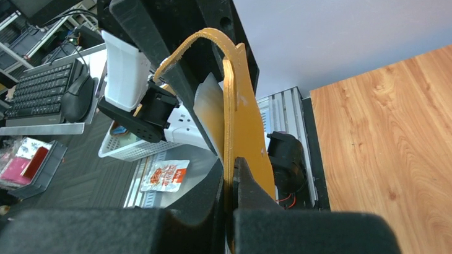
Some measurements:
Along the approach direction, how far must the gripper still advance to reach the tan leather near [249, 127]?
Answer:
Approx. 25 millimetres.
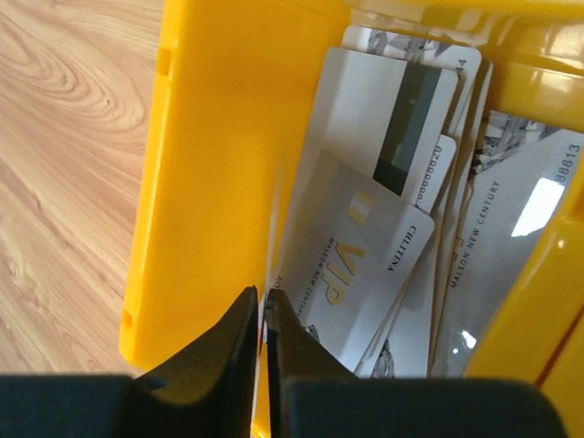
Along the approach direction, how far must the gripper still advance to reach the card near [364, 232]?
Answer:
Approx. 24 millimetres.
